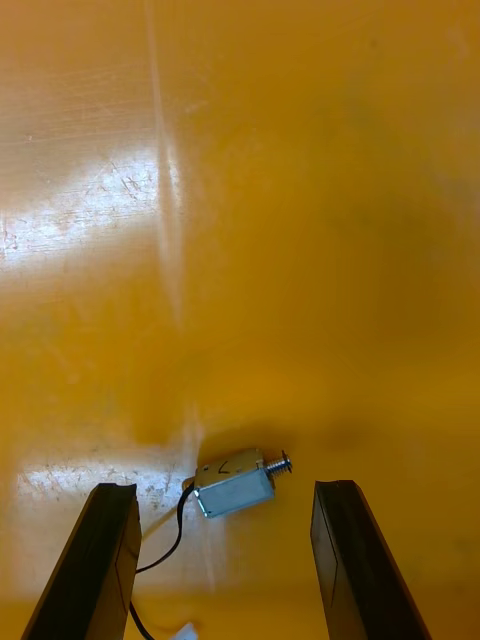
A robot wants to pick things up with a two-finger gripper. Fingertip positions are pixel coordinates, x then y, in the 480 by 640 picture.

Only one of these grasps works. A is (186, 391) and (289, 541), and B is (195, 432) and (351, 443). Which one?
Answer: A

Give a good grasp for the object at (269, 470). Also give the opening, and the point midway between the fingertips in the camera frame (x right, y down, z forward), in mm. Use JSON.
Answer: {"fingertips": [[225, 423], [263, 517]], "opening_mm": 34, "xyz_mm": [4, 48, 117]}

